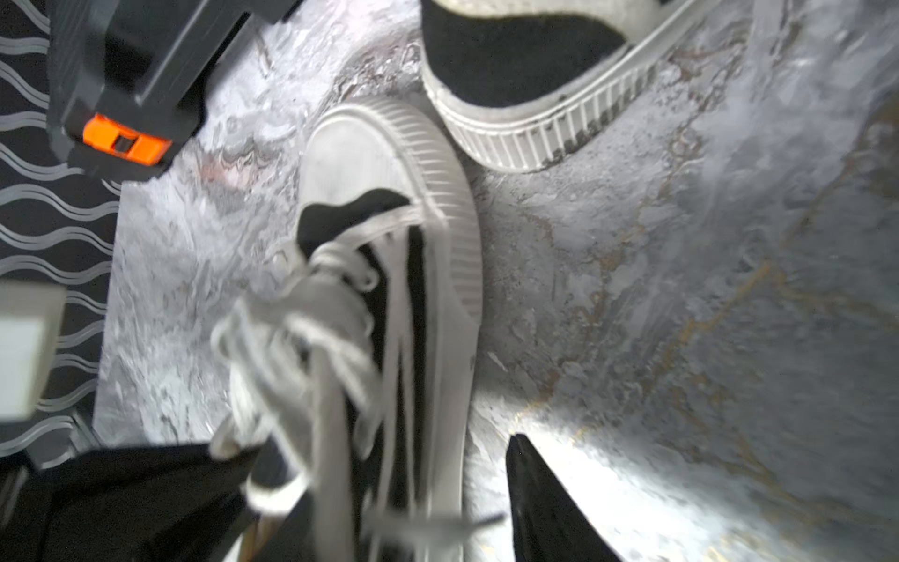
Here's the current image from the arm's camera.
From the end effector fingertips to the shoe at <535, 69> it is 109 mm.
